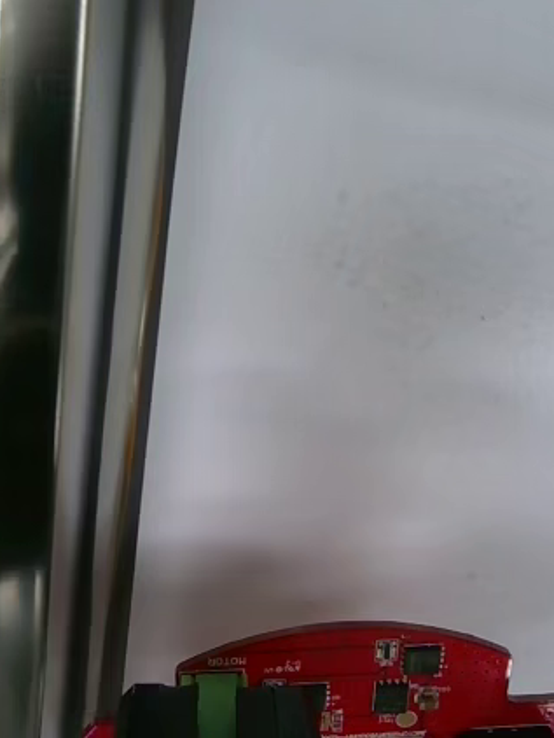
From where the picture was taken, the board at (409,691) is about 12.1 cm away.
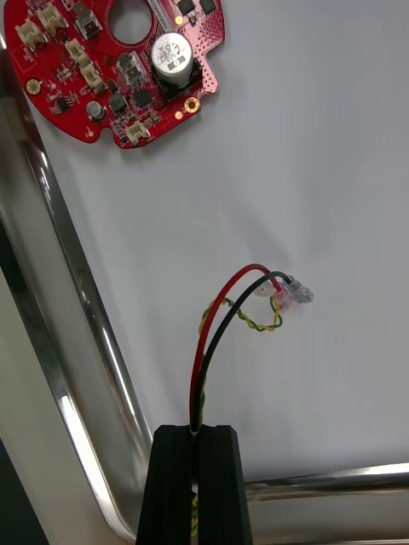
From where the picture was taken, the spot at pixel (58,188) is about 16.8 cm away.
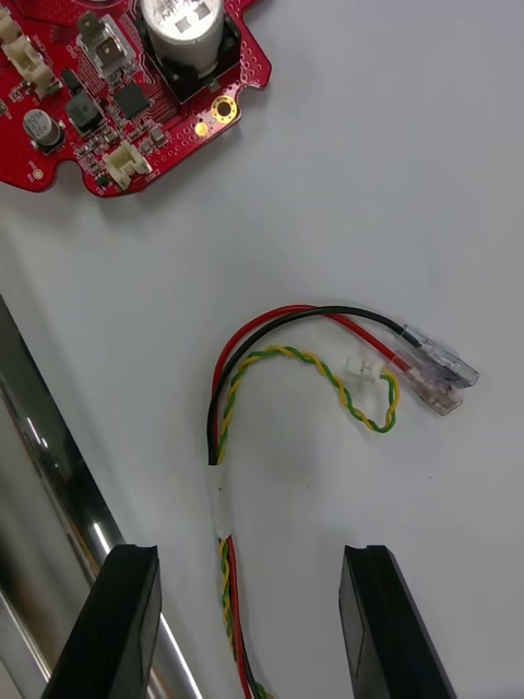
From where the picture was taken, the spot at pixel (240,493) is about 12.7 cm away.
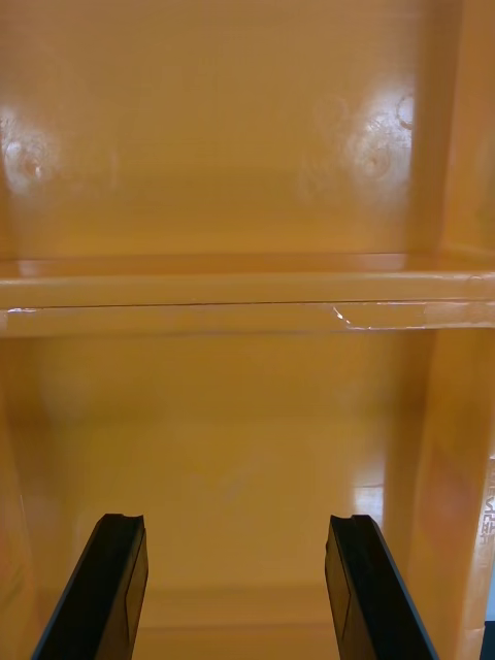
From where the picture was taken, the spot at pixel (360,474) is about 30.5 cm away.
